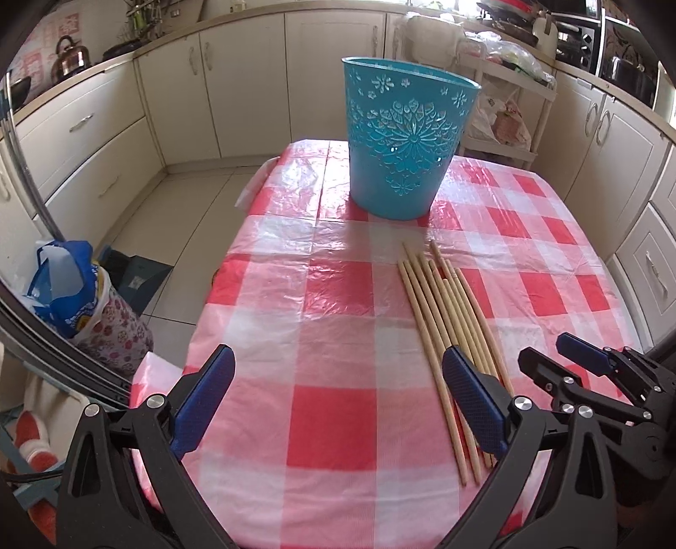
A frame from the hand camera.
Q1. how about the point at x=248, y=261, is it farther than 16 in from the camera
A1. No

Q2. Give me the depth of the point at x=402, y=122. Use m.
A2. Around 0.180 m

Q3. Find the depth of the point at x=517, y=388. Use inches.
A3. Around 6.1 in

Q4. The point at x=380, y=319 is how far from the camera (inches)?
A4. Around 7.8 in

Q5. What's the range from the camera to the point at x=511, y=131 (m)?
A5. Around 0.716 m

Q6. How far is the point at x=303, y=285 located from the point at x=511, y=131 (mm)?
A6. Around 1025 mm

